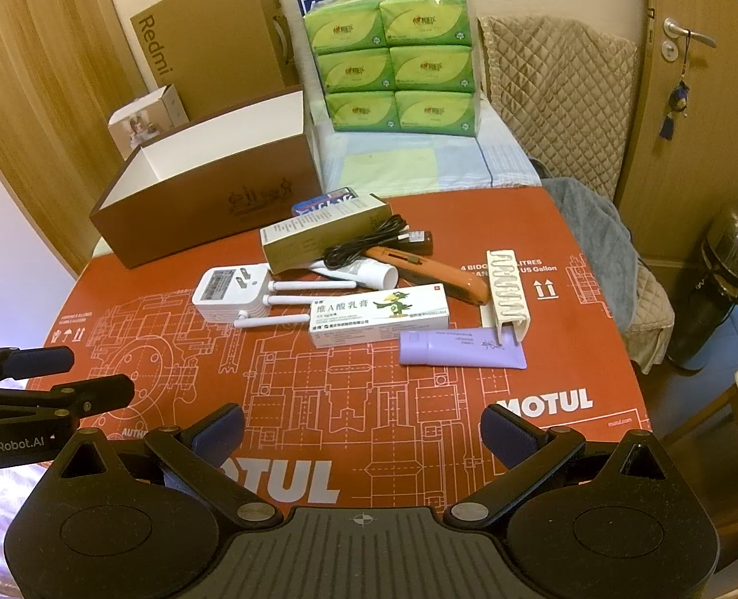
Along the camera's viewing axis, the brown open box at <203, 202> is 0.436 m out.
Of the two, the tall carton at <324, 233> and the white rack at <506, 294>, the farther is the tall carton.
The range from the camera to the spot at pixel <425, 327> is 0.321 m.
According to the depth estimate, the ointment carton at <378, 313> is 0.324 m from the camera.
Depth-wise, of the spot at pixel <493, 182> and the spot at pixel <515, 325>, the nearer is the spot at pixel <515, 325>.
